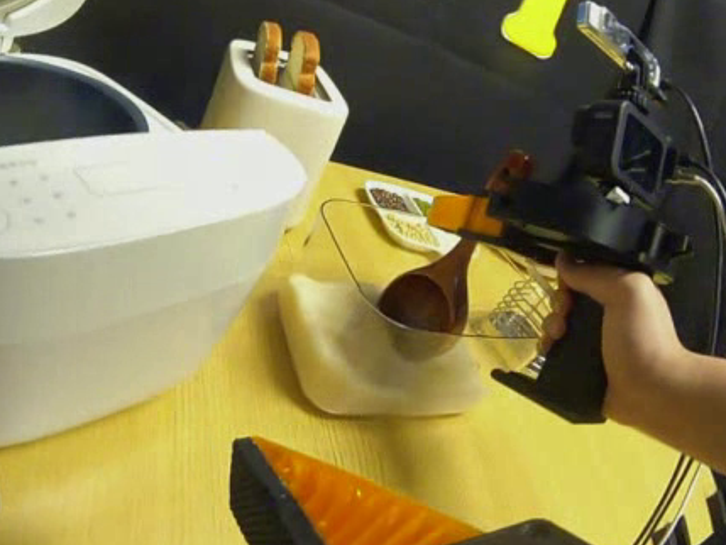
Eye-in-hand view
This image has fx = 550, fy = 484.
What's the distance from my viewpoint to the spot at (x=22, y=151) in inches? Format: JSON
Answer: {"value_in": 6.6}
Is distance camera to the spot at (x=203, y=92) smaller than 12 inches? Format: JSON
Answer: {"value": false}
what depth is the spot at (x=170, y=181) at
In inches, please. Format: JSON
Answer: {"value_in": 8.1}
Give me the depth of the spot at (x=71, y=90). In inches, please. Format: JSON
Answer: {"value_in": 13.4}
camera distance: the spot at (x=283, y=33) less than the spot at (x=29, y=522)? Format: JSON
Answer: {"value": false}
The spot at (x=346, y=49) — depth in inches? Format: JSON
Answer: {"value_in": 28.3}
